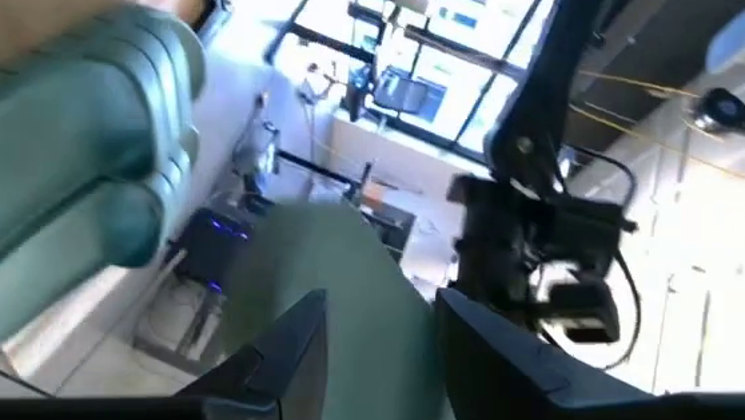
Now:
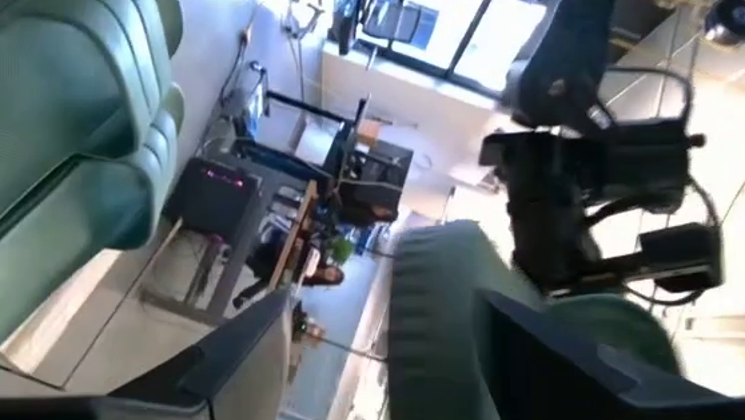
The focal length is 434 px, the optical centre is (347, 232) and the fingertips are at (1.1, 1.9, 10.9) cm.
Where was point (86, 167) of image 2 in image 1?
[106, 188]
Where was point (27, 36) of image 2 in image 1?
[77, 72]
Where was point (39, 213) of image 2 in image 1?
[59, 225]
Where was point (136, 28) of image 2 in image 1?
[167, 74]
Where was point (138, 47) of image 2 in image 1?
[166, 88]
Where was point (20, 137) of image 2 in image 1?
[58, 153]
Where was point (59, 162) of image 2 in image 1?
[85, 181]
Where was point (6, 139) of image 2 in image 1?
[46, 154]
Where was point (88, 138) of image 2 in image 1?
[114, 162]
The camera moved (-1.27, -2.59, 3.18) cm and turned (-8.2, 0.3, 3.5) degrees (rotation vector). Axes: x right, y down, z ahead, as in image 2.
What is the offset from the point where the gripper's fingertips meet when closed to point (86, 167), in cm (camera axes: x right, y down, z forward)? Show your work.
Match in image 1: (106, 188)
Lens distortion: small
Corrected for the turn = (106, 188) rotated by (8.2, -0.3, -3.5) degrees = (93, 139)
Parallax in y = 139 − 167 = -28 px
Pixels from centre = 139 − 232 = -93 px
Depth = (focal length × move down − pixels from centre × move ahead) ÷ parallax = (434 × (-2.59) − (-93) × 3.18) ÷ (-28) = (-1124.06 − (-295.74)) ÷ (-28) = -828.32 ÷ (-28) = 29.6 cm
Right of the camera ≈ -18.0 cm
Down from the camera ≈ -4.4 cm
Offset = (right, down, depth) − fingertips = (-18.0, -4.4, 29.6) − (1.1, 1.9, 10.9) = (-19.1, -6.3, 18.7) cm
Between the fingers? no
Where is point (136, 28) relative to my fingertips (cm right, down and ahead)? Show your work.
Match in image 1: (167, 74)
Lens distortion: small, but there's too little parallax to triangulate reliably
Depth ≈ 25.3 cm
Right of the camera ≈ -12.5 cm
Down from the camera ≈ -12.0 cm
Offset = (right, down, depth) − fingertips = (-12.5, -12.0, 25.3) − (1.1, 1.9, 10.9) = (-13.6, -13.9, 14.4) cm
Between the fingers? no
